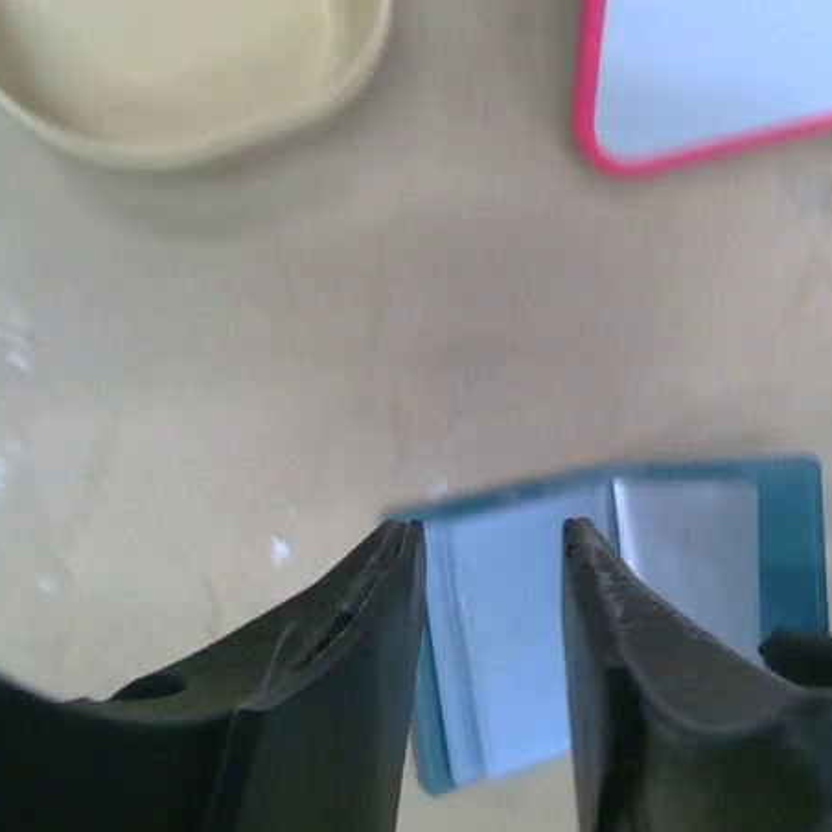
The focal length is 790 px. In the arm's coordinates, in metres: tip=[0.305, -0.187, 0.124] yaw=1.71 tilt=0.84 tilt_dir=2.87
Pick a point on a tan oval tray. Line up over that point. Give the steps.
Tan oval tray: at (161, 56)
Spot straight below the gripper: (359, 453)
Error right in the picture ≈ -0.054 m
Error up in the picture ≈ 0.116 m
Picture right, in the arm's axes = (cos(yaw), sin(yaw)) = (cos(1.71), sin(1.71)) = (-0.139, 0.990)
Picture up, in the arm's axes = (-sin(yaw), cos(yaw)) = (-0.990, -0.139)
Move = error right × picture right + error up × picture up = -0.054 × (-0.139, 0.990) + 0.116 × (-0.990, -0.139) = (-0.107, -0.070) m
Target = tip + move = (0.305, -0.187) + (-0.107, -0.070) = (0.198, -0.257) m
Length of the move = √((-0.107)² + (-0.070)²) = 0.128 m
Lined up to begin with (within 0.02 m)? 0.128 ≥ 0.02, so no
